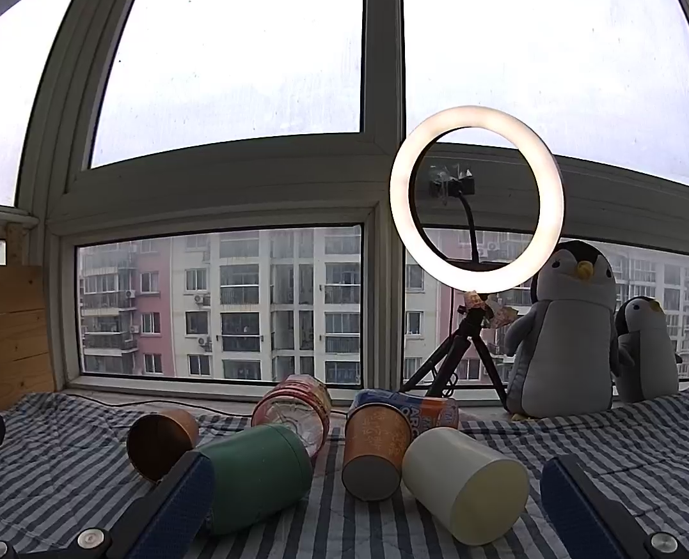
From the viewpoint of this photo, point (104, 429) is 45.3 cm away.
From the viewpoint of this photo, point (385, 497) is 31.4 cm away.
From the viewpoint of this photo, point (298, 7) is 67.4 cm away.
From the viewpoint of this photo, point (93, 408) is 51.6 cm away.
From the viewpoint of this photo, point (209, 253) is 72.2 cm away.
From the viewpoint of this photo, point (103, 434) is 44.2 cm away.
